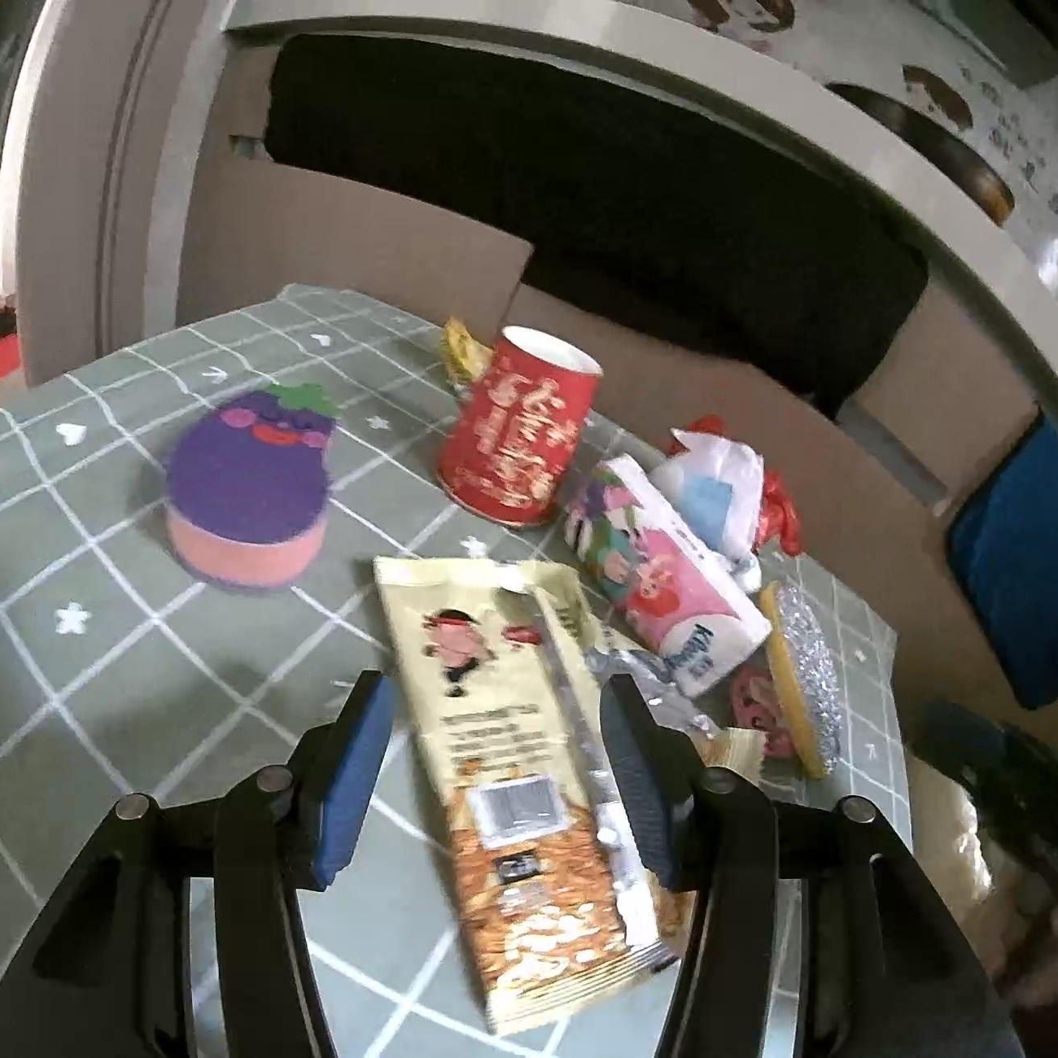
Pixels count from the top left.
> So if the red paper cup at pixel (517,432) were to go to where the aubergine-shaped sponge at pixel (248,497) is, what's that move in the camera's left/right, up/down and forward/back? [millimetres]
left 97, down 35, back 61
> Taking the pink tissue pack as the fixed target, in which direction, right or left, must the aubergine-shaped sponge travel within the frame?
right
> Using the white plastic bag at pixel (712,489) as the anchor, say whether the red paper cup is right or left of it in the image.
left
> Quick check: is the red paper cup more than 34 millimeters wide?
yes
